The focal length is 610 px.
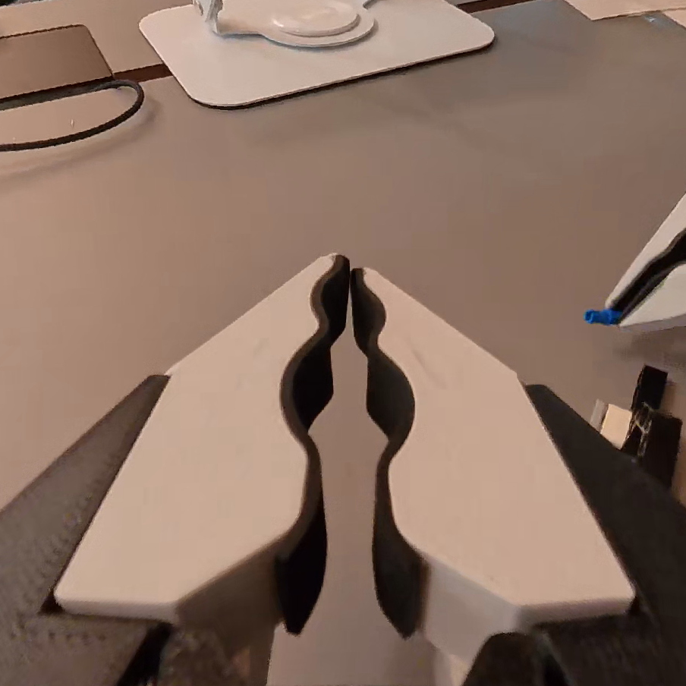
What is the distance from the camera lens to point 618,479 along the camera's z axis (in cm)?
7.8

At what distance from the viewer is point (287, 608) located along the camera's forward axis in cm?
7.5

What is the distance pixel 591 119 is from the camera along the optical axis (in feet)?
1.164

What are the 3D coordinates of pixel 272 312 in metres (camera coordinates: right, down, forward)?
(-0.013, -0.006, 0.112)

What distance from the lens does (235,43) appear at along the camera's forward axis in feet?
1.379

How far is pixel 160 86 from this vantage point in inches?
15.29

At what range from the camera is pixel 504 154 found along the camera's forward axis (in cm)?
33.0

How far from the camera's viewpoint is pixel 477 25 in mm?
437

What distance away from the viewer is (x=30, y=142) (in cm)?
32.3

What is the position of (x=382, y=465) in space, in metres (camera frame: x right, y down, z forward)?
(0.013, 0.039, 0.197)

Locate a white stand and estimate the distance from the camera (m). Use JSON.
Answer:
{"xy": [319, 44], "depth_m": 0.409}

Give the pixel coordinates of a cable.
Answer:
(31, 143)

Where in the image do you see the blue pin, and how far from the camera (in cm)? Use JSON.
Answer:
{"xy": [599, 316], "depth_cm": 21.5}
